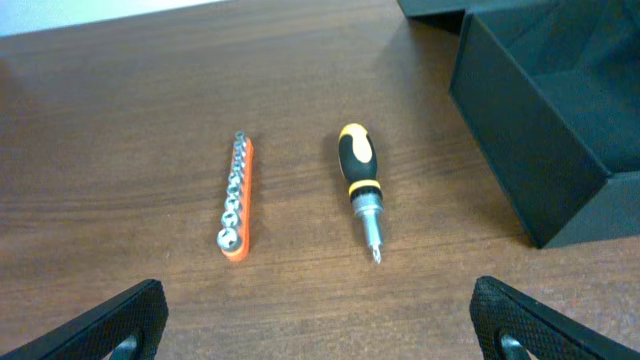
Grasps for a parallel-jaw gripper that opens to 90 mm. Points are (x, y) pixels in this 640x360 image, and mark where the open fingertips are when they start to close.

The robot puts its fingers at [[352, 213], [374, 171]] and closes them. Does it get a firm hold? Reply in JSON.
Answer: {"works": false, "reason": "too_narrow"}

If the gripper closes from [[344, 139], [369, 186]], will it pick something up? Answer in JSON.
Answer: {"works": false, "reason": "finger_hits_object"}

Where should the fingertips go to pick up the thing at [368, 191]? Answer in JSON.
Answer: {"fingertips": [[334, 196], [392, 188]]}

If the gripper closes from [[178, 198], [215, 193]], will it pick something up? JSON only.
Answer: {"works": false, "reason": "misses"}

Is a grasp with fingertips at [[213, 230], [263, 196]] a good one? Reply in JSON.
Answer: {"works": true}

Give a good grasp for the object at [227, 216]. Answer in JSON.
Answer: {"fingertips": [[221, 195], [263, 189]]}

